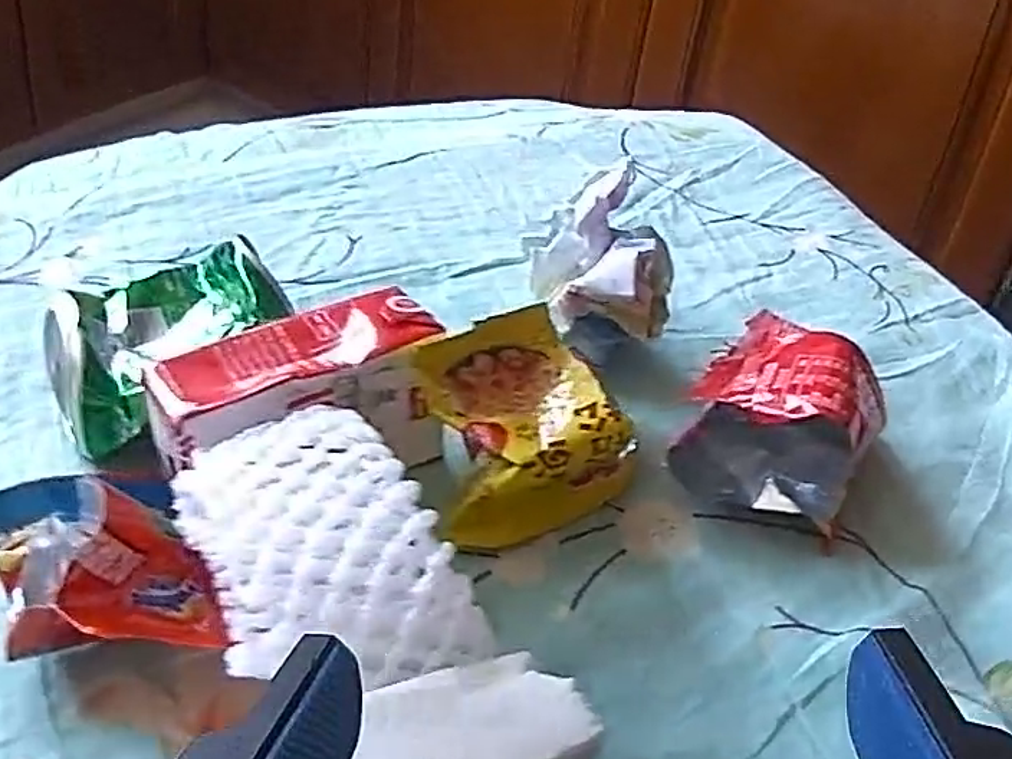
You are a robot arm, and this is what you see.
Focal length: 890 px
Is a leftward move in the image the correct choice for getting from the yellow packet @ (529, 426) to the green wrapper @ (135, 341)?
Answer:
yes
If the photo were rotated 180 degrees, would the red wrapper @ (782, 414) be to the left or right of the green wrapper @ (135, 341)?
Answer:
left
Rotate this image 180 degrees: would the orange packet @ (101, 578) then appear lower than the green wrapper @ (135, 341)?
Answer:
no
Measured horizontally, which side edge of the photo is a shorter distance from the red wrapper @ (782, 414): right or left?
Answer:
right
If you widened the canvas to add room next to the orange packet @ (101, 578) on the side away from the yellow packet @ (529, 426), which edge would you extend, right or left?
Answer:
left
